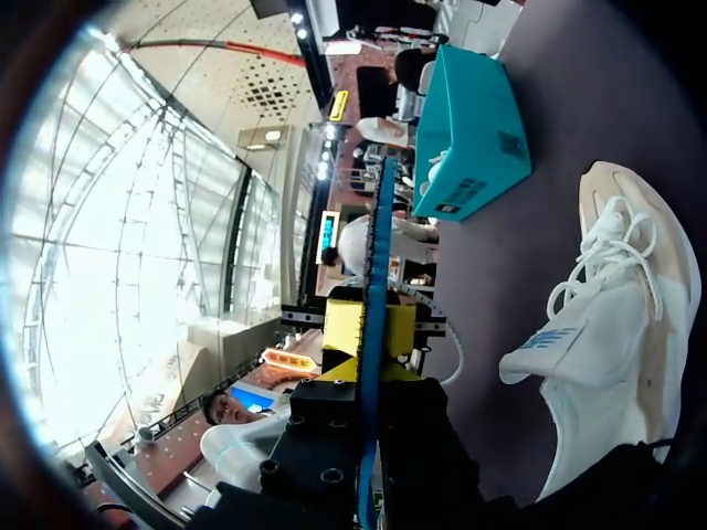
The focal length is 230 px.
(1) From the camera's viewpoint, is the spot at pixel (272,130) closer in than the spot at pixel (508,325)?
A) No
B) Yes
Solution: A
(2) does the spot at pixel (516,245) exceed 600 mm in distance from the camera
A) No
B) Yes
Solution: A
(3) Given the spot at pixel (256,220) and the spot at pixel (464,313), return the one closer to the camera.
A) the spot at pixel (256,220)
B) the spot at pixel (464,313)
Solution: B
(4) please estimate depth for the spot at pixel (491,123)
A) 518 mm
B) 271 mm
Solution: B
(5) For this image, determine the depth of the spot at pixel (263,329).
A) 3698 mm
B) 6481 mm
Solution: B
(6) How far apart, point to point, are the spot at pixel (508,325) and the spot at pixel (491,123)?
A) 1086 mm
B) 596 mm
C) 327 mm
D) 1979 mm
Solution: C
